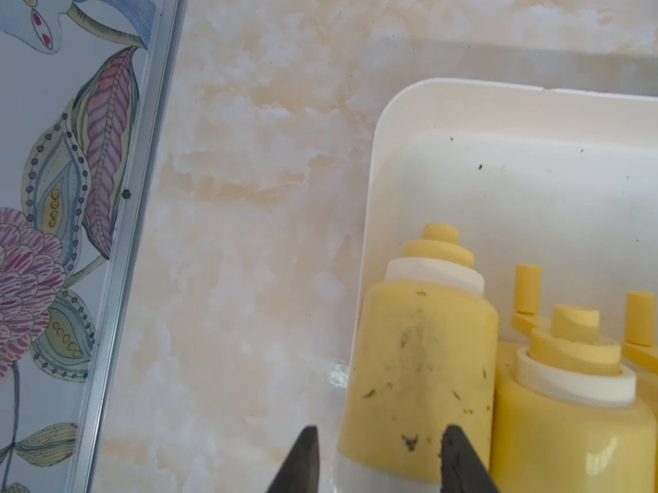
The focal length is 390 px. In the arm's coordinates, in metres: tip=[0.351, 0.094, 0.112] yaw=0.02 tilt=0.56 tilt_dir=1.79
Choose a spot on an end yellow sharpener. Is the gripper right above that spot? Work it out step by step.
End yellow sharpener: at (419, 360)
Spot straight below the gripper: (391, 421)
Offset right in the image ~ 0.008 m
Offset up in the image ~ 0.015 m
Image right, in the arm's axes = (cos(yaw), sin(yaw)) = (cos(0.02), sin(0.02)) = (1.000, 0.020)
Image up, in the arm's axes = (-sin(yaw), cos(yaw)) = (-0.020, 1.000)
Move = offset right * image right + offset up * image up = 0.008 * (1.000, 0.020) + 0.015 * (-0.020, 1.000) = (0.008, 0.015) m
Goal = tip + move = (0.351, 0.094) + (0.008, 0.015) = (0.359, 0.109) m
Distance to move = sqrt(0.008**2 + 0.015**2) = 0.017 m
Lined up (within 0.02 m)? 0.017 < 0.02, so yes
